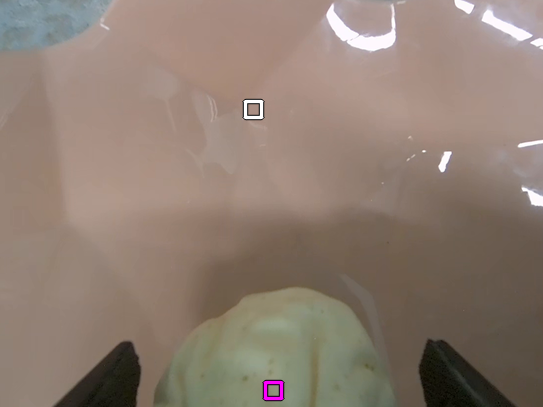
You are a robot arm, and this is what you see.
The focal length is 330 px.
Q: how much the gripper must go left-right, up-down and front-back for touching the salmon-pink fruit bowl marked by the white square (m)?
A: left: 0.007 / up: 0.053 / forward: 0.051
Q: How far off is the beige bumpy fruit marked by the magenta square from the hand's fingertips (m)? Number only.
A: 0.020
